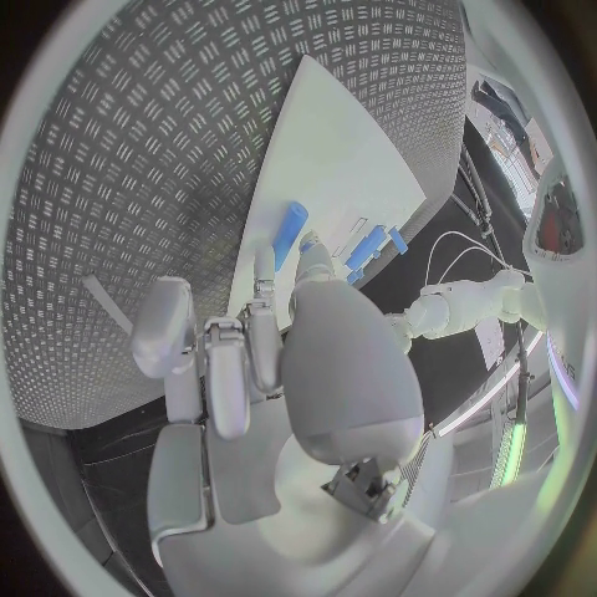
Between pixel x=401, y=220 and pixel x=226, y=164, the object deeper in the scene is pixel x=401, y=220.
The distance between the lens and pixel x=440, y=273 is 61.8 cm.
The camera is separated from pixel x=345, y=214 by 16.3 cm.
